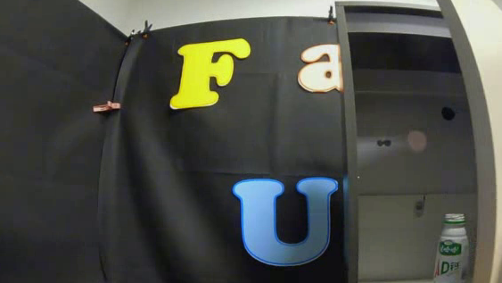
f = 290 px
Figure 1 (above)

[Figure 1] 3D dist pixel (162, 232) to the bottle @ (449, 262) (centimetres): 85.1
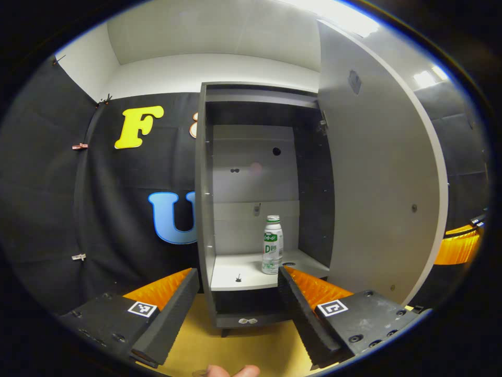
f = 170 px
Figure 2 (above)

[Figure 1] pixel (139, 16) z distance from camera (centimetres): 123.3
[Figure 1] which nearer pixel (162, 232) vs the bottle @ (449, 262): bottle @ (449, 262)
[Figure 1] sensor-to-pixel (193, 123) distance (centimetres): 97.8
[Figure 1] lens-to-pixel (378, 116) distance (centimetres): 67.2
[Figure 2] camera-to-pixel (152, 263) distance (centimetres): 70.4
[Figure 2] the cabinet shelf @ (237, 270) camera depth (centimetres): 47.9
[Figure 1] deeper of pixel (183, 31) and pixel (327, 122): pixel (183, 31)
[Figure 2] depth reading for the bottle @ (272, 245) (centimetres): 44.9
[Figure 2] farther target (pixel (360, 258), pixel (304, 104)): pixel (304, 104)
